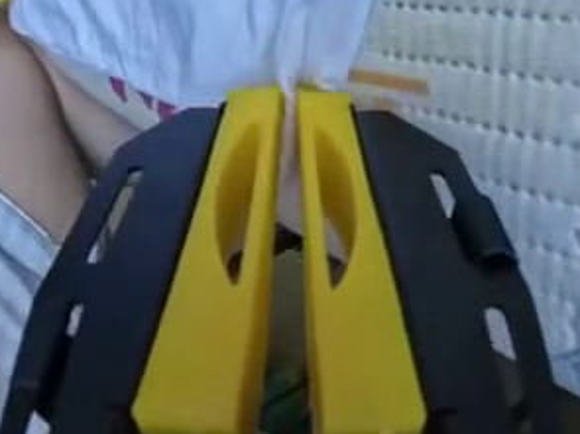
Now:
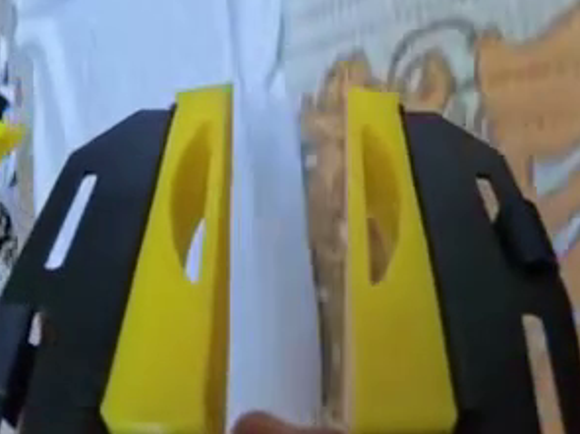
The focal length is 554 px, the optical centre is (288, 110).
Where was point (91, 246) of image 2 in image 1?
on the gripper
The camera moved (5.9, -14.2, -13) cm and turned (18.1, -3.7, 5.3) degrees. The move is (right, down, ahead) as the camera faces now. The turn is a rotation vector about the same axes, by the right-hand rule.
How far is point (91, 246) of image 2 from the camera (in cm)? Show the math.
In image 1: it moves with the camera, so can't triangulate
Estimated depth ~ 8.2 cm
